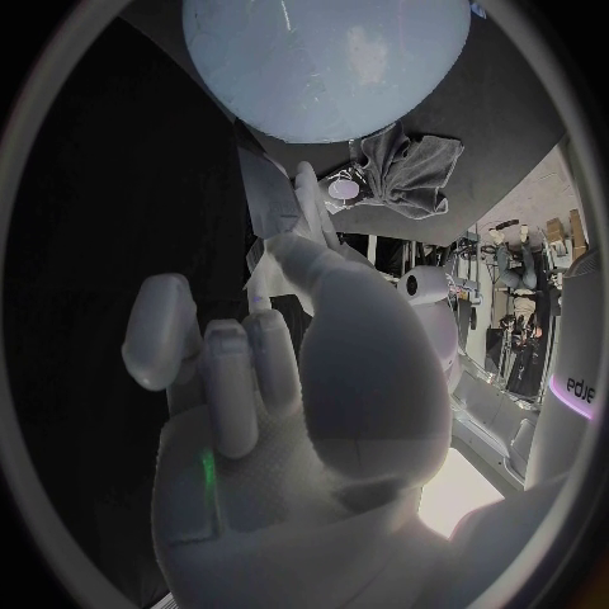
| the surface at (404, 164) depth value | 264 mm |
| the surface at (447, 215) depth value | 371 mm |
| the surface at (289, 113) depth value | 73 mm |
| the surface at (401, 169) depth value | 283 mm |
